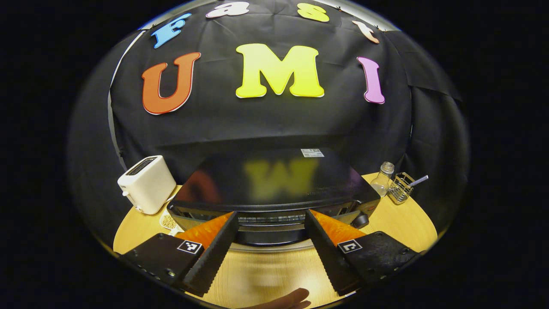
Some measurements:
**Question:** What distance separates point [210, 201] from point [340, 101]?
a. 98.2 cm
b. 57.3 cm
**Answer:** b

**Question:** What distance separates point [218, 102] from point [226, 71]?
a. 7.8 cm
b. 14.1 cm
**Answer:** b

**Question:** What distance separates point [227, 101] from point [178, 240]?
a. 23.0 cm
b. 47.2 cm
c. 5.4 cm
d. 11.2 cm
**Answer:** b

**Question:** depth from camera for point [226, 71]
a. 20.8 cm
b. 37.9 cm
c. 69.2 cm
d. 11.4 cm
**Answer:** b

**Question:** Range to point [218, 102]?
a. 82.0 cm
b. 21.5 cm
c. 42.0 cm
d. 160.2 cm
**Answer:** c

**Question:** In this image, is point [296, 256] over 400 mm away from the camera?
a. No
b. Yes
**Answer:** a

